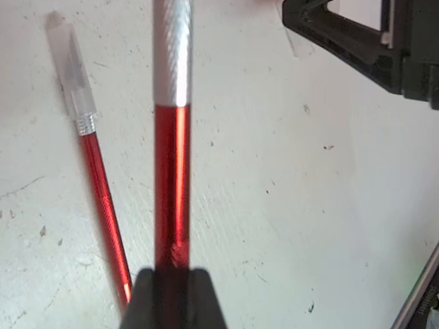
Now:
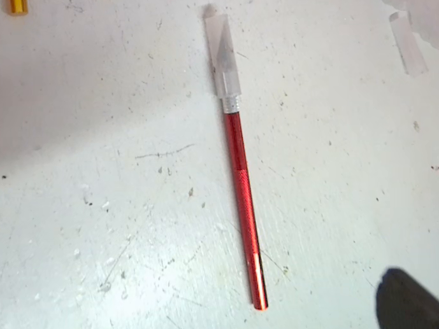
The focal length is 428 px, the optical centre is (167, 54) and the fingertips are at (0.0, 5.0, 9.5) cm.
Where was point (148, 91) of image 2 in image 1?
out of view
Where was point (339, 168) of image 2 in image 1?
[223, 169]
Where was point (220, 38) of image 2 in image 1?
[66, 51]
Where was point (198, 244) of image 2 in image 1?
[56, 288]
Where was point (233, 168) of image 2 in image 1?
[94, 194]
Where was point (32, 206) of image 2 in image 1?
out of view
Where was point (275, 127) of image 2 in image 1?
[146, 138]
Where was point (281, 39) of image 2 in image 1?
[149, 40]
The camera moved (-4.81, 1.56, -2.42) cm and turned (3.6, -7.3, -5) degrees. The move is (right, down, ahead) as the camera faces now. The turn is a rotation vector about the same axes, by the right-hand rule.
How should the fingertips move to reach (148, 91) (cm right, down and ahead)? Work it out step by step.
In image 1: out of view, so can't triangulate
Depth: about 20.4 cm
Right of the camera = (x - centre x) * depth / focal length = (148 - 167) * 20.4 / 428 = -0.9 cm
Down from the camera = (y - centre y) * depth / focal length = (91 - 54) * 20.4 / 428 = 1.8 cm
Offset = (right, down, depth) - fingertips = (-0.9, 1.8, 20.4) - (0.0, 5.0, 9.5) = (-0.9, -3.2, 10.9) cm
Between the fingers? no
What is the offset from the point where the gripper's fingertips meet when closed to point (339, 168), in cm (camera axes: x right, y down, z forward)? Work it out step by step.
In image 1: (223, 169)
Lens distortion: small
With the camera's turn undone = (223, 169) rotated by (-3.6, 7.3, 5) degrees = (269, 209)
Shift in x = 269 - 339 = -70 px
Pixels from centre = 269 - 167 = 102 px
Depth = (focal length * move right - pixels from centre * move ahead) / shift = (428 * (-4.81) - 102 * (-2.42)) / (-70) = (-2058.68 - (-246.84)) / (-70) = -1811.84 / (-70) = 25.9 cm
Right of the camera: about 10.4 cm
Down from the camera: about 6.5 cm
Offset = (right, down, depth) - fingertips = (10.4, 6.5, 25.9) - (0.0, 5.0, 9.5) = (10.4, 1.5, 16.4) cm
Between the fingers? no
